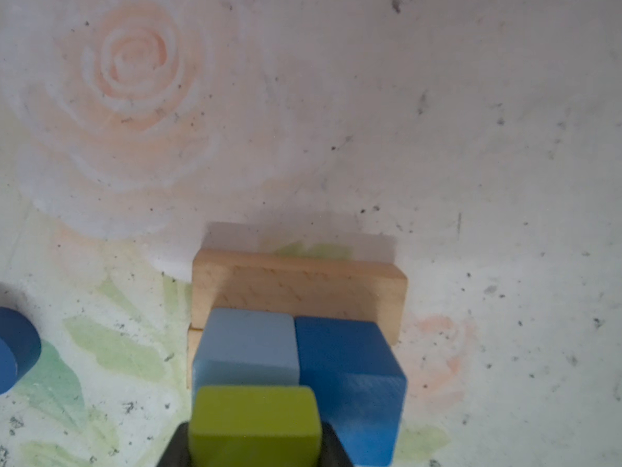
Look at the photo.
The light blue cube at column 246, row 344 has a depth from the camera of 4.1 in.
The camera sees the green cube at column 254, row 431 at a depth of 3.1 in.
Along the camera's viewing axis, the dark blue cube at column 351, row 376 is 4.0 in out.
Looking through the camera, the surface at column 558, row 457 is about 6.7 in away.
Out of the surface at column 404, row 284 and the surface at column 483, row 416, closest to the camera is the surface at column 404, row 284.
